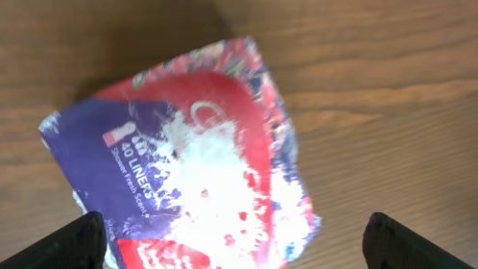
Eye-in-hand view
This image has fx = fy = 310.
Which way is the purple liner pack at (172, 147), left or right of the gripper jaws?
Left
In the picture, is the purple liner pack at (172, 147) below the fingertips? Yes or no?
No
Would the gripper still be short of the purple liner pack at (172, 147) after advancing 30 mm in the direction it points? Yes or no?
Yes
